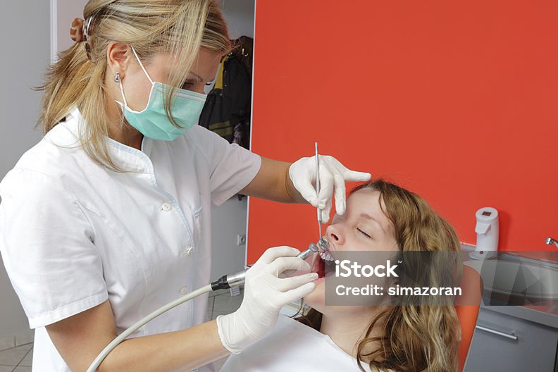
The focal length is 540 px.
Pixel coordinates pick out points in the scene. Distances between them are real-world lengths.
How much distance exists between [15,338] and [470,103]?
108 inches

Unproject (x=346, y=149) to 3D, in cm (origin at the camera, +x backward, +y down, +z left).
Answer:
(-274, -18, -34)

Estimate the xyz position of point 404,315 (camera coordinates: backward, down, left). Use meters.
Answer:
(-1.31, 0.31, -0.30)

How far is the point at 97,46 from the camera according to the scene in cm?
104

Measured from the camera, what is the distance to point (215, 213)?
13.4 ft

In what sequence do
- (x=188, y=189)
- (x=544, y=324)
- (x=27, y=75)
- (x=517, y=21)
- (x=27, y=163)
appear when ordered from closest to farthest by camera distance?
(x=27, y=163)
(x=188, y=189)
(x=544, y=324)
(x=517, y=21)
(x=27, y=75)

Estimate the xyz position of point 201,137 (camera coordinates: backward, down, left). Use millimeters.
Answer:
(-1384, -125, 198)

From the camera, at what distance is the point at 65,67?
1.11 meters

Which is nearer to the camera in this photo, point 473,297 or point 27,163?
point 27,163

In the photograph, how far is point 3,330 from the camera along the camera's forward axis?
3011mm

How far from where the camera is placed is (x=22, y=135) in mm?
3001

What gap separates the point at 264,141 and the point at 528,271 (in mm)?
1511

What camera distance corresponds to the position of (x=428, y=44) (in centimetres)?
244

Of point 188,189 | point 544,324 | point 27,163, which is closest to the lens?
point 27,163

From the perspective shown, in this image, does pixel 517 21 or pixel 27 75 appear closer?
pixel 517 21

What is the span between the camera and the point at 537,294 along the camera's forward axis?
208cm

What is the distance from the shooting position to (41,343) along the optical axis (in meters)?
1.09

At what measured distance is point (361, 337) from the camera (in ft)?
4.35

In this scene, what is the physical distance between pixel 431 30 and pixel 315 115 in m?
0.71

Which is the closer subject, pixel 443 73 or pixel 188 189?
pixel 188 189

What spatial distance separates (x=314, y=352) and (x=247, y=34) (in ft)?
11.2

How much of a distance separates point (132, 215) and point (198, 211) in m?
0.20

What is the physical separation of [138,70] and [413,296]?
841mm
